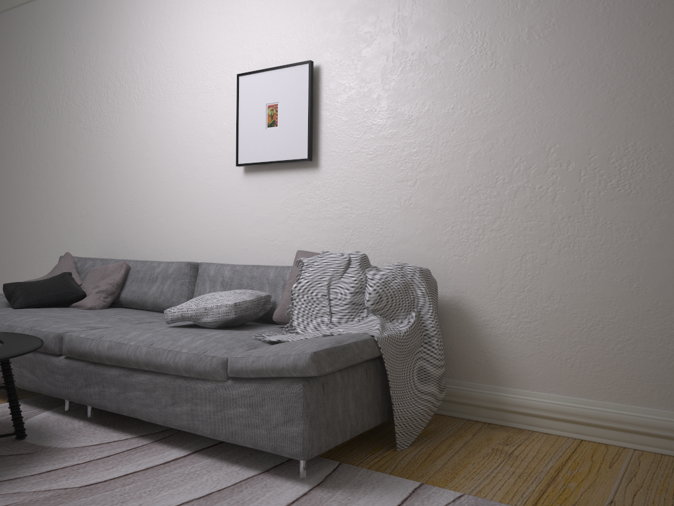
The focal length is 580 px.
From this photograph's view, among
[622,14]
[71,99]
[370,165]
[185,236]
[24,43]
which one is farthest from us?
[24,43]

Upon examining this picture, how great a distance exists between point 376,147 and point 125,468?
1968 mm

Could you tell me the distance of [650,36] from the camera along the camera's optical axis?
2.48 meters

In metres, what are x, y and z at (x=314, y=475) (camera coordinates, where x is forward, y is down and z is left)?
(2.16, 0.82, 0.17)

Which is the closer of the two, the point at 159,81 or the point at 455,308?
the point at 455,308

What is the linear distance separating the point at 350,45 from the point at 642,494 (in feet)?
8.48

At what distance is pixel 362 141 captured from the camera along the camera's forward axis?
324 centimetres

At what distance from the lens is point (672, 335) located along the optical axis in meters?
2.44

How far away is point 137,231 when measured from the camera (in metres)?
4.27

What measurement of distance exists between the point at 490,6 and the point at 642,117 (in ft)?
3.01

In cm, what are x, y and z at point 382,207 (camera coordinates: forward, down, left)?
(318, -25, -12)

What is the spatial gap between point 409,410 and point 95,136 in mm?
3437

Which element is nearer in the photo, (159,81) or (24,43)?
(159,81)

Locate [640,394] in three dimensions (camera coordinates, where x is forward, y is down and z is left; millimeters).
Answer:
(2507, 607, -1206)

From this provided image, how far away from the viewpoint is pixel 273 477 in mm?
2129

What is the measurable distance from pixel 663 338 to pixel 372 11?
2203 mm

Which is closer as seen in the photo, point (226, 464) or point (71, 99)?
point (226, 464)

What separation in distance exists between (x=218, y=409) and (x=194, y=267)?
1.44 meters

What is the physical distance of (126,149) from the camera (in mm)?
4332

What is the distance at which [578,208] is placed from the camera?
2.64 m

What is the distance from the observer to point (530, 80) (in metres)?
2.75

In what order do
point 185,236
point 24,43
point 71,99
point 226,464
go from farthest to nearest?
point 24,43
point 71,99
point 185,236
point 226,464

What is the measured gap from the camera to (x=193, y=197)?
396 centimetres
